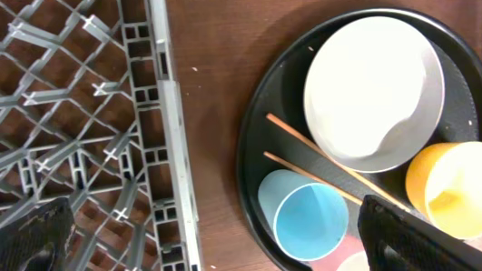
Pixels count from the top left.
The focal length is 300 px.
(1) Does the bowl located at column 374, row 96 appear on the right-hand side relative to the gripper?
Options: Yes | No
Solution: Yes
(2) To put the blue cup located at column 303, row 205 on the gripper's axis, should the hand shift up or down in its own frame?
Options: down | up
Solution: down
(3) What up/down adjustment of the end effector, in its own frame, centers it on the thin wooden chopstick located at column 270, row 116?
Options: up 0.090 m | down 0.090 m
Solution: down 0.090 m
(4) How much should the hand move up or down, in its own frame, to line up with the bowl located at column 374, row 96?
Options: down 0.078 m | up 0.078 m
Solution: down 0.078 m
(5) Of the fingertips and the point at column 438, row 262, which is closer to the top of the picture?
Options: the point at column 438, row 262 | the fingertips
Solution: the fingertips
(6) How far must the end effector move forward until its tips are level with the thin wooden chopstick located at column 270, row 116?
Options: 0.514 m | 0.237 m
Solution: 0.237 m
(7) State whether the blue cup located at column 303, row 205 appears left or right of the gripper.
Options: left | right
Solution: right
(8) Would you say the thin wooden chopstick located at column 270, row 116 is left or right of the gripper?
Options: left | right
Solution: right
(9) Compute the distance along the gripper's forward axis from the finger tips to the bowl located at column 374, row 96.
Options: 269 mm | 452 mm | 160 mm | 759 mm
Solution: 269 mm
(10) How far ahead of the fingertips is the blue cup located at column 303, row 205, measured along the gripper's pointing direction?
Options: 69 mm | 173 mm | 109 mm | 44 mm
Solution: 173 mm
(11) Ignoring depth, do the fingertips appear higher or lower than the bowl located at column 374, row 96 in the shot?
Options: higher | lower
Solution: lower
